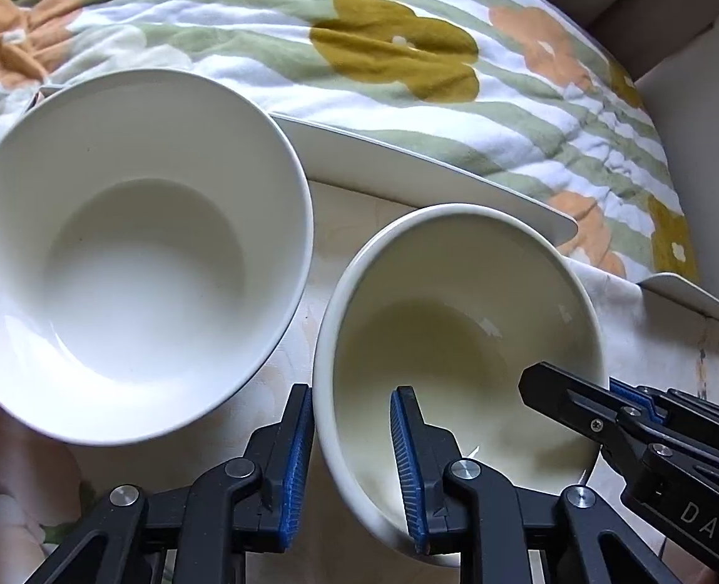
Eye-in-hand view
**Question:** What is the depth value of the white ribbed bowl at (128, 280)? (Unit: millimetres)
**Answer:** About 123 millimetres.

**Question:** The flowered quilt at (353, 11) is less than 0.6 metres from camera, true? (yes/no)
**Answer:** Yes.

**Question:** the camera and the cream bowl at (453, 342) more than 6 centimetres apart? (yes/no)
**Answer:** Yes.

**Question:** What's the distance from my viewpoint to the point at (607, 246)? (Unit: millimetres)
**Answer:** About 522 millimetres.

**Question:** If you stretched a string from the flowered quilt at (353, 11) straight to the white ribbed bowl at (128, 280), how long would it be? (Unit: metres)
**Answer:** About 0.513 metres.

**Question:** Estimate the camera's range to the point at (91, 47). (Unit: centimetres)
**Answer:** About 31.0 centimetres.

